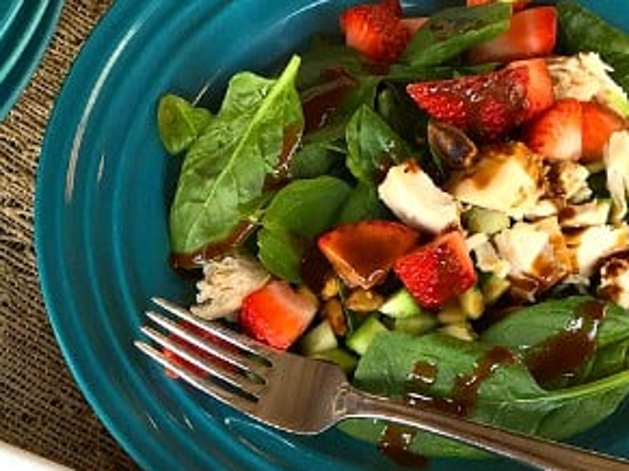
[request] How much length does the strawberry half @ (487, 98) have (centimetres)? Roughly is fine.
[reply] around 4 centimetres
